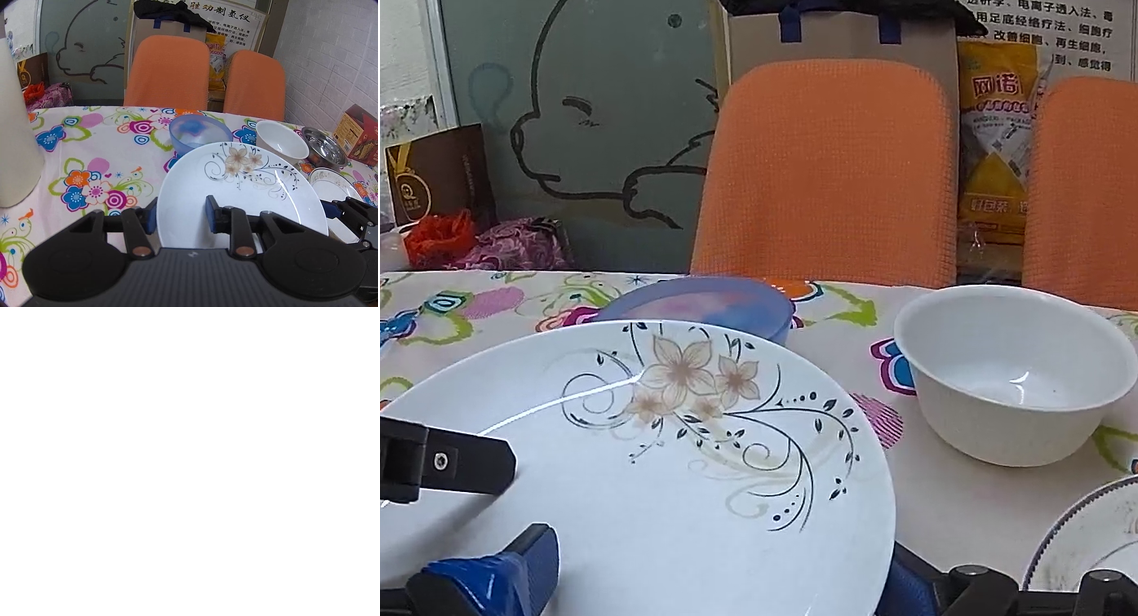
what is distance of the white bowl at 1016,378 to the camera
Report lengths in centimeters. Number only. 29.9
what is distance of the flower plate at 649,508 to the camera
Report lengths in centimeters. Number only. 16.3
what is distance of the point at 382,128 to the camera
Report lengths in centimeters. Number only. 167.2
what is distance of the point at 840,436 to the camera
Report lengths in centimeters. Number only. 15.9
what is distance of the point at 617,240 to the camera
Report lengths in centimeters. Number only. 162.1
